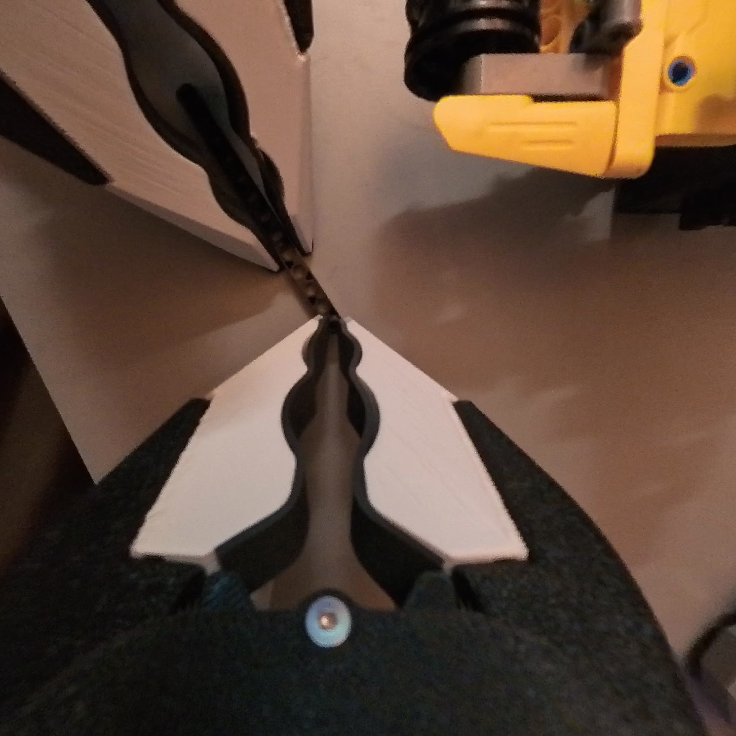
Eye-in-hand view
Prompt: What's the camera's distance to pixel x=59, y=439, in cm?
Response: 17.9 cm

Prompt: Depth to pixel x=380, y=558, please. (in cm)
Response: 7.5 cm

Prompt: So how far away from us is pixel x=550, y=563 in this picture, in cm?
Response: 6.6 cm

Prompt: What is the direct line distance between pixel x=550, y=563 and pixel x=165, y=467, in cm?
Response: 6.8 cm

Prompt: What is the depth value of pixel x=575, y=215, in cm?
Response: 16.6 cm

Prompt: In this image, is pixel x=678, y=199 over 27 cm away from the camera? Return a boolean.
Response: false

